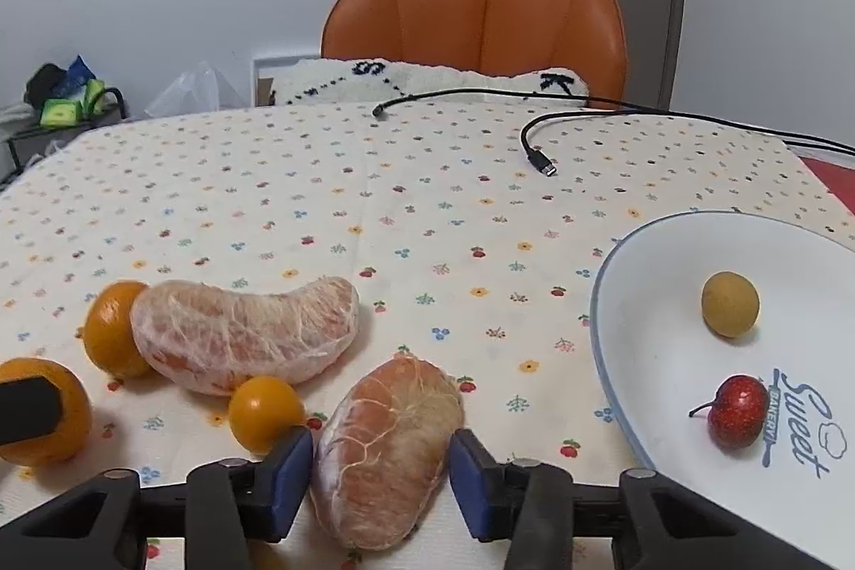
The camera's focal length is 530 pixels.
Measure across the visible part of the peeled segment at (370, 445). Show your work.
Real size ~ 3.5 cm
Edge pixels: (329, 420), (440, 487)
Apparent size = sqrt((440 - 329)**2 + (487 - 420)**2) = 130 px
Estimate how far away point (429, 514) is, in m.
0.146
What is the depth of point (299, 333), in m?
0.193
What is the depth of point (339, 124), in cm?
41.2
